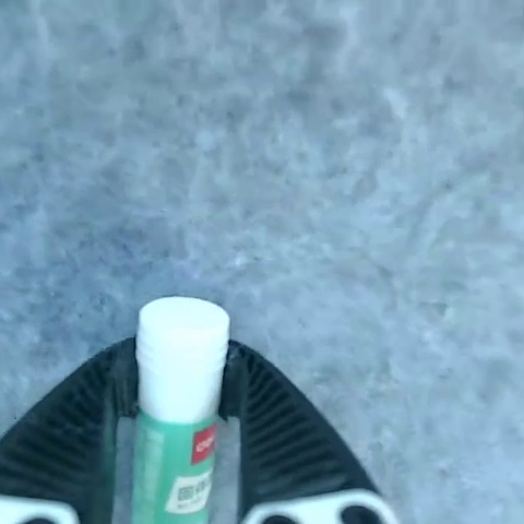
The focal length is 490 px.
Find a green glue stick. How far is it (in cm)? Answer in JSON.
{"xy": [182, 337], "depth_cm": 10.4}
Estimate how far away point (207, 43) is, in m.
0.099
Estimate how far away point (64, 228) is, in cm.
11.3
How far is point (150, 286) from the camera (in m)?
0.117
